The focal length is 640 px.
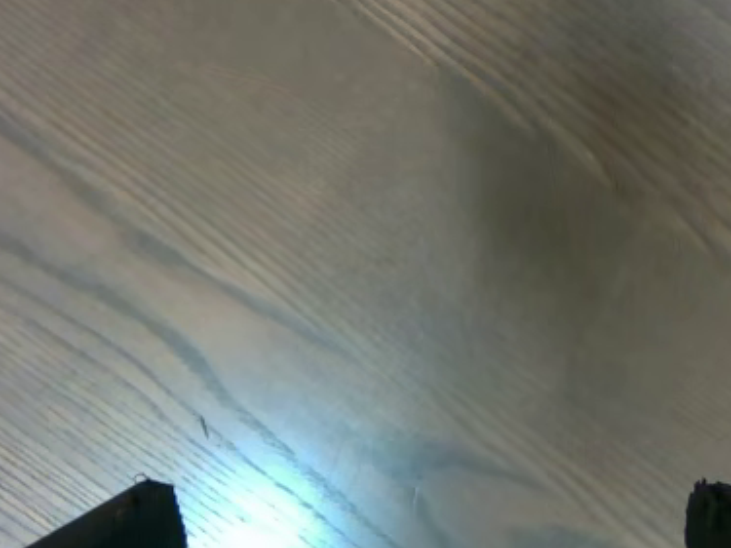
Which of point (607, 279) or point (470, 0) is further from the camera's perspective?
point (470, 0)

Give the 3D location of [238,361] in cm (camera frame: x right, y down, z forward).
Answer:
(-7.5, 5.3, 38.9)

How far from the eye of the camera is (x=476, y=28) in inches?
16.16

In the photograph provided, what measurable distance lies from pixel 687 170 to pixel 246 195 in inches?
11.03

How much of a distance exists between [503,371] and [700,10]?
274 mm

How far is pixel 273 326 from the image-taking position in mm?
391

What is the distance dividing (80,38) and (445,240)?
265 millimetres

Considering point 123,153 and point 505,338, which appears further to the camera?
point 123,153

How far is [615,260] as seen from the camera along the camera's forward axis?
1.261 feet

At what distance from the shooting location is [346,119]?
1.333ft

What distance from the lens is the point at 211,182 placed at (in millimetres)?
405

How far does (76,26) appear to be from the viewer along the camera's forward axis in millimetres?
424

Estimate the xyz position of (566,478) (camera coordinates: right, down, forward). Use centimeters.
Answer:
(12.1, 12.4, 36.8)

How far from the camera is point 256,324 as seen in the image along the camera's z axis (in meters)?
0.392

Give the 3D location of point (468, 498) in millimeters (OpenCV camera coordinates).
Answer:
(62, 134, 370)

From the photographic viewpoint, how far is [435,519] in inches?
14.55

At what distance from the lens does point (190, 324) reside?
0.394 metres

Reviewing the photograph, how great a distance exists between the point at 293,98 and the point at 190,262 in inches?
4.77

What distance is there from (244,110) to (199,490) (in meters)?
0.234

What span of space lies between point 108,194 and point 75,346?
0.311 feet

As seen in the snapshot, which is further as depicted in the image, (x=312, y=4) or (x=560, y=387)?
(x=312, y=4)
